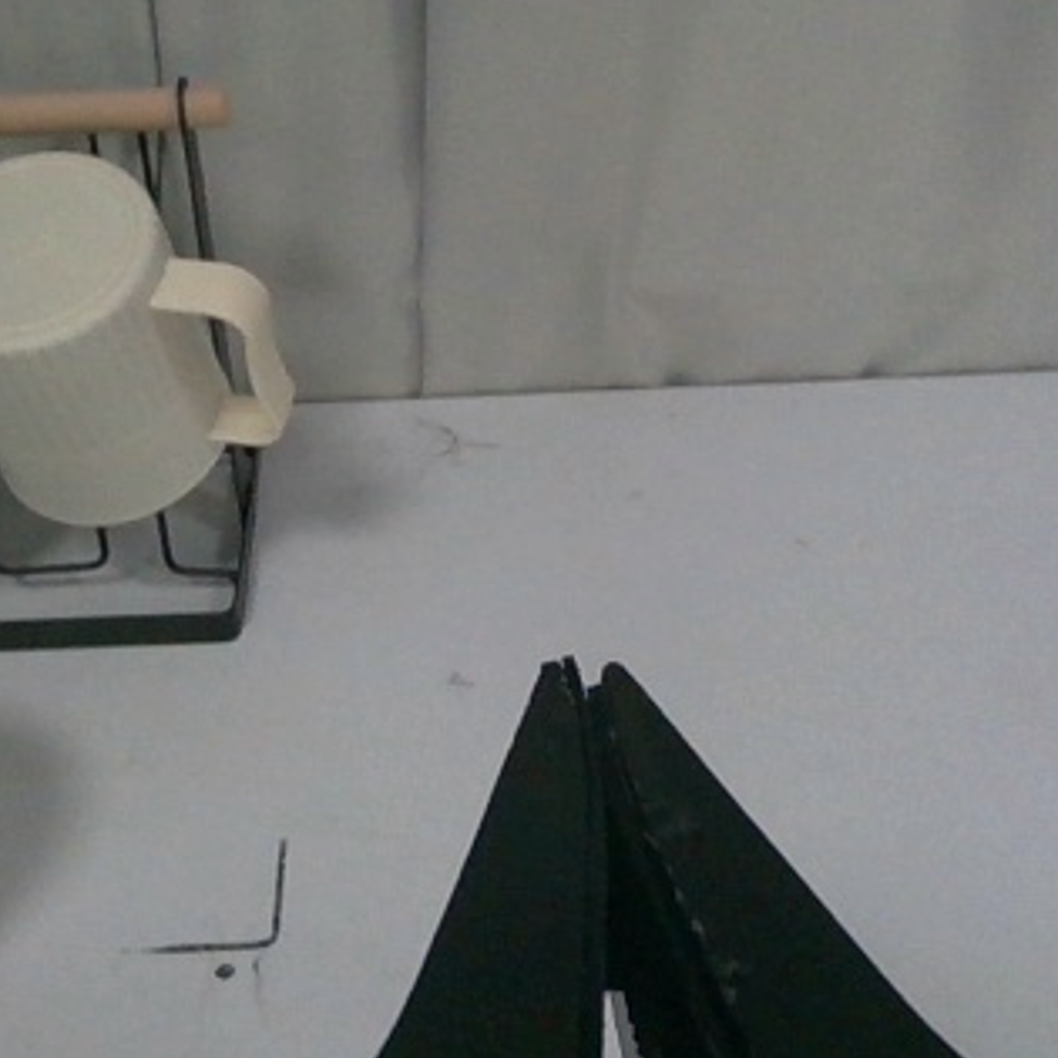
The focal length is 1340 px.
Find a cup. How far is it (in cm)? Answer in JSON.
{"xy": [58, 307], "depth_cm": 36.2}
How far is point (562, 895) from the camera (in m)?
0.073
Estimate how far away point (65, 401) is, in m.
0.377
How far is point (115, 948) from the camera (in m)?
0.365
